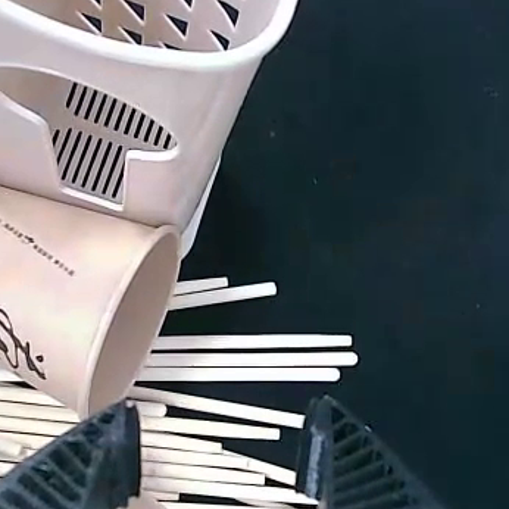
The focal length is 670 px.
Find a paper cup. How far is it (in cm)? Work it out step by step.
Location: (52, 287)
Edge pixels: (4, 365), (44, 199)
Span in pixels = √((44 - 4)² + (365 - 199)²) = 171 px
Physical span ≈ 5.6 cm
Distance from the camera = focal length × physical span / span in pixels = 670 × 5.6 / 171 = 21.9 cm
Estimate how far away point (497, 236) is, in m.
0.297
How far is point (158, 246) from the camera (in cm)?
22.8
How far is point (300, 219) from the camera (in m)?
0.290
